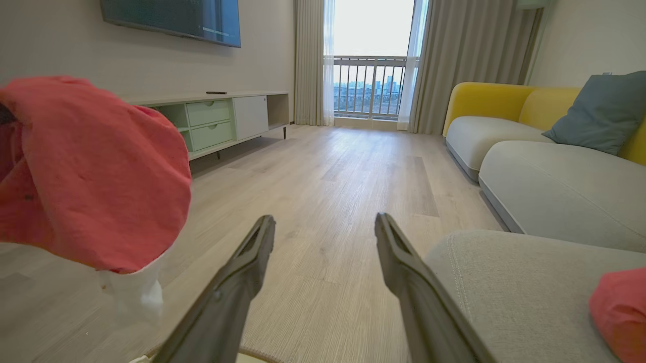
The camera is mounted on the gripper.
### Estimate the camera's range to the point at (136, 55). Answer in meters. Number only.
1.424

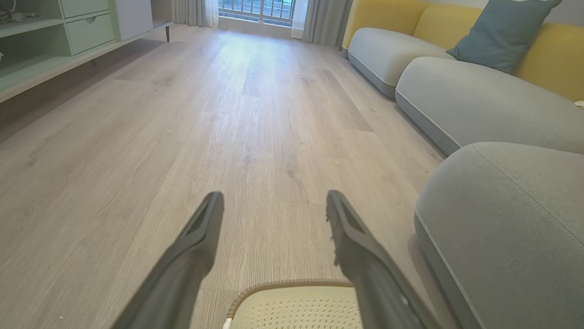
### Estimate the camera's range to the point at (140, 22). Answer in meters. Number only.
1.616

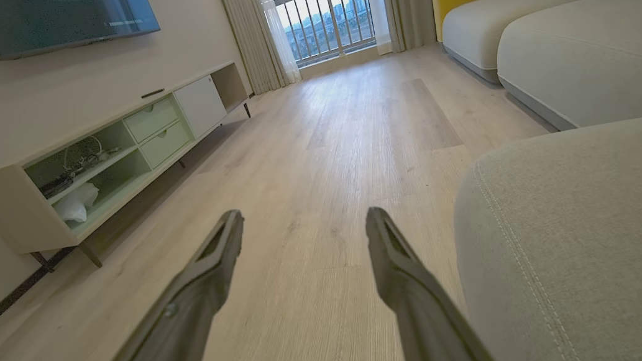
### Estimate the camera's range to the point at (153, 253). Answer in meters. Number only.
1.222

